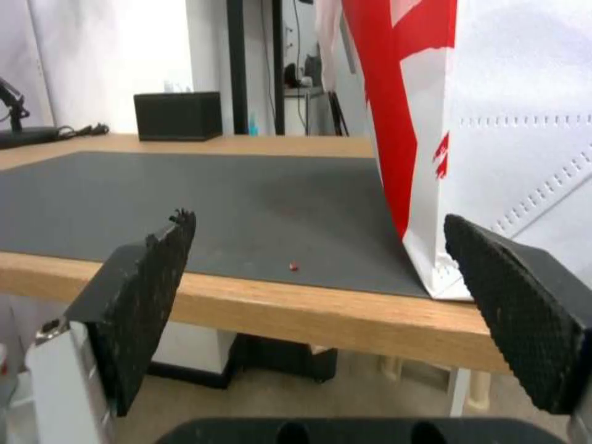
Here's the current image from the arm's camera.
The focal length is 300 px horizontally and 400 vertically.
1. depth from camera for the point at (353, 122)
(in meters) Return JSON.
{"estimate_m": 3.09}
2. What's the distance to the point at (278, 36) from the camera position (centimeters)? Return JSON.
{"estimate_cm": 148}
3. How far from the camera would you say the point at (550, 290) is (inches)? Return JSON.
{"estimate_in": 3}
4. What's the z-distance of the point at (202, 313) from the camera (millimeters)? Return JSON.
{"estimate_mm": 267}
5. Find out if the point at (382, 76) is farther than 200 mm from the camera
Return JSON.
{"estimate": true}
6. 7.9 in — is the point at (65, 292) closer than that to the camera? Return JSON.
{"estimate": false}
